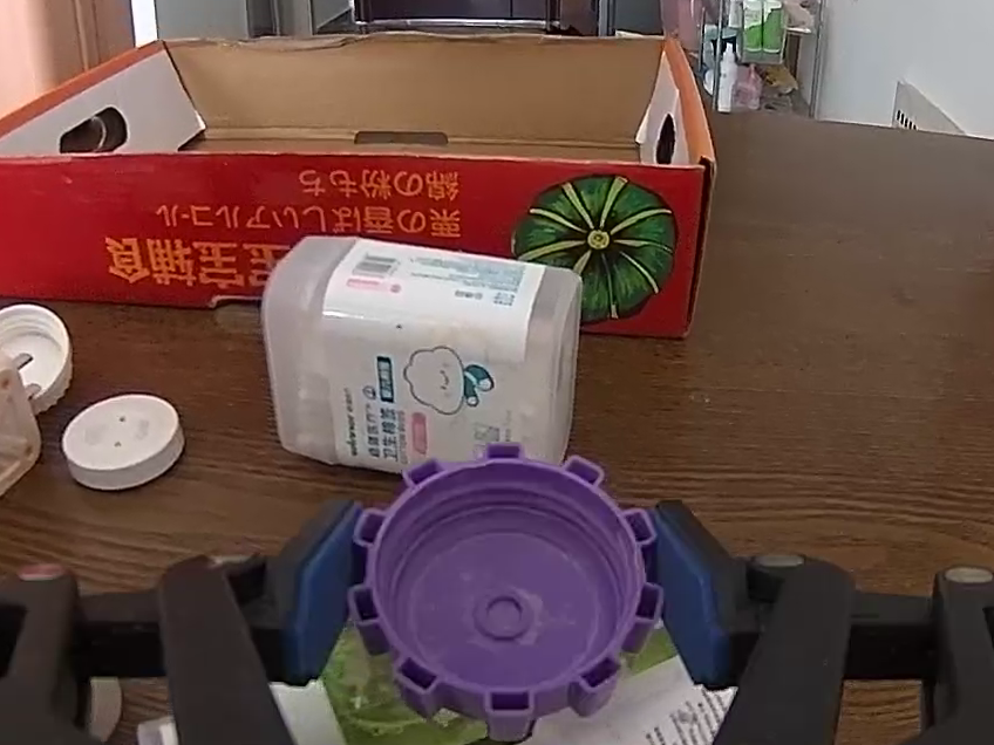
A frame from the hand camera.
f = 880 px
More than 2 cm wide: is that true of the purple cap? Write 1 for yes and 0 for no.

1

The purple cap — depth, in cm?

13.6 cm

What's the distance from my viewpoint to the red box, in cm?

30.4 cm

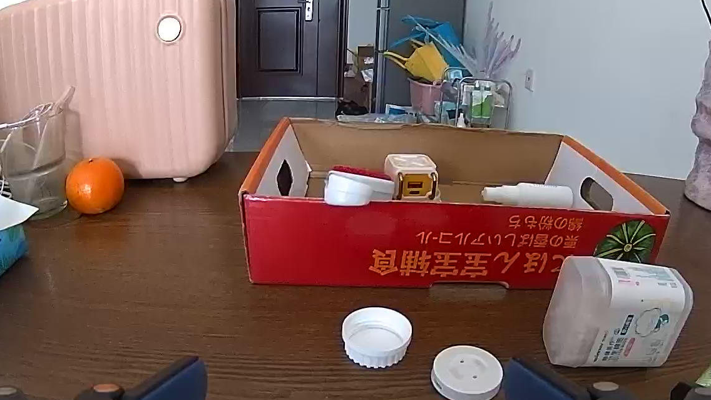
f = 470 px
The pink suitcase — depth, in cm?

42.4 cm

What's the distance from my viewpoint to the flat white disc, in cm?

24.8 cm

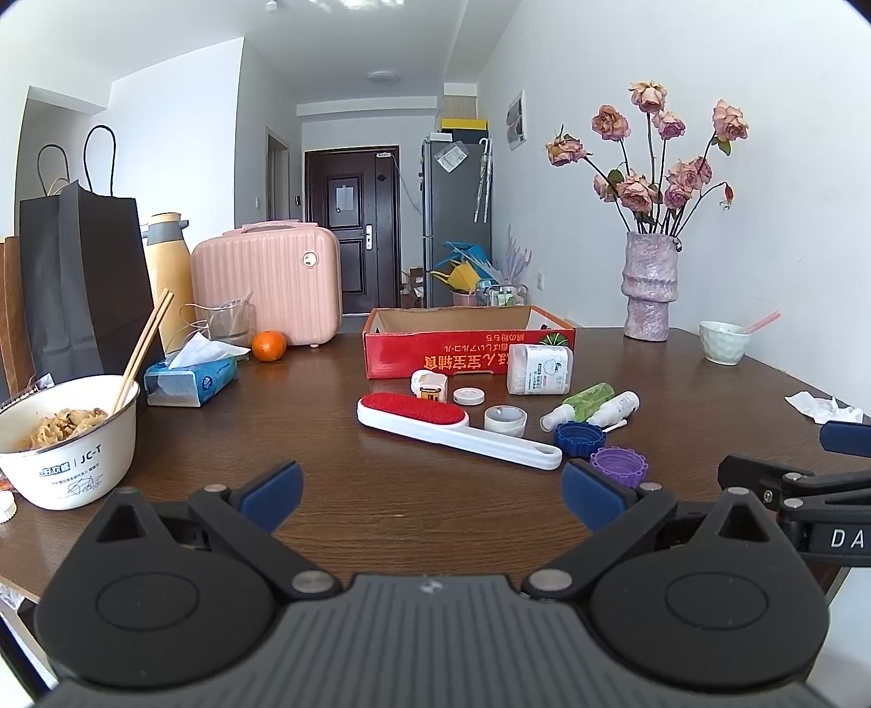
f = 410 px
The red cardboard box — depth, in cm?

60.7 cm

What's the distance from my viewpoint to the purple cap at 619,464, in cm?

33.1 cm

